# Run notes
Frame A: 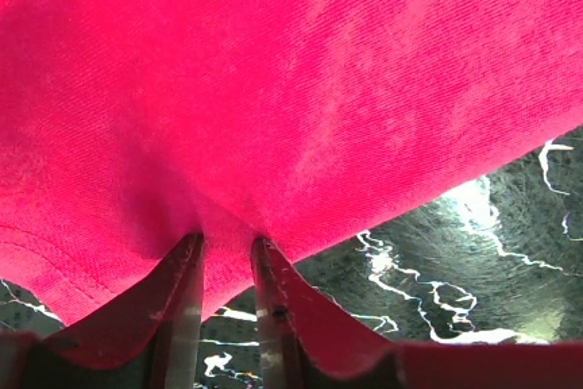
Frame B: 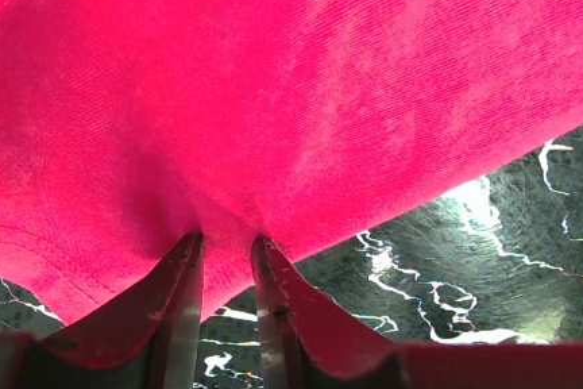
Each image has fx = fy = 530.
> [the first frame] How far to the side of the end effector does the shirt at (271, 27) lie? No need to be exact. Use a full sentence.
The sideways correction needed to align the end effector with the shirt at (271, 27) is 1 cm to the right.
